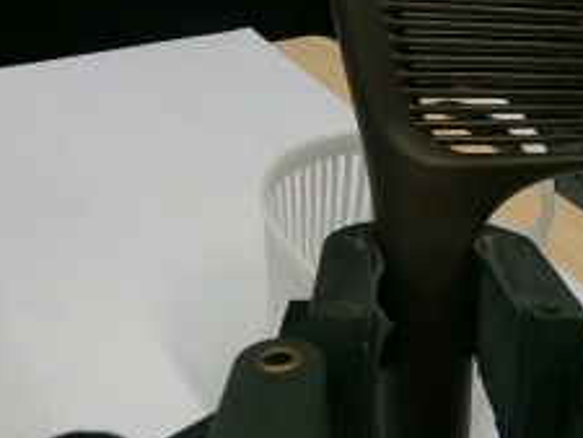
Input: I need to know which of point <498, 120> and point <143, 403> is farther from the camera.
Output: point <143, 403>
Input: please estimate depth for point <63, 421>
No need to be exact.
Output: 272 mm
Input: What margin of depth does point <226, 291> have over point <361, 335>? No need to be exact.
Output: 262 mm
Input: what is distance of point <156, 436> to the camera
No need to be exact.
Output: 265 mm
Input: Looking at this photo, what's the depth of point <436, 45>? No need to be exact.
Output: 84 mm
